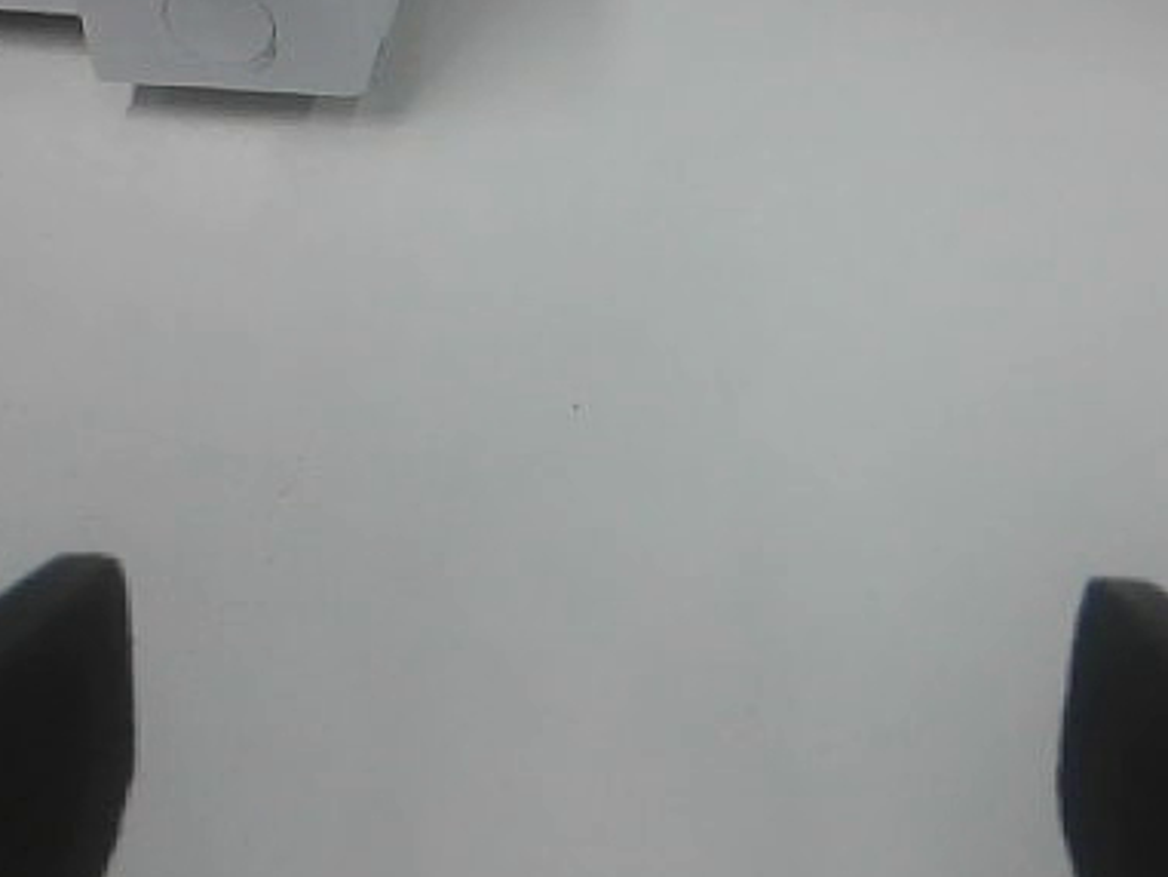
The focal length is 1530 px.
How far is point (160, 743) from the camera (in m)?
0.372
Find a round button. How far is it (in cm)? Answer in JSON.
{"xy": [219, 22], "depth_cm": 49.8}
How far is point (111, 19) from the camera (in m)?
0.501
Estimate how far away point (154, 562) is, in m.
0.407
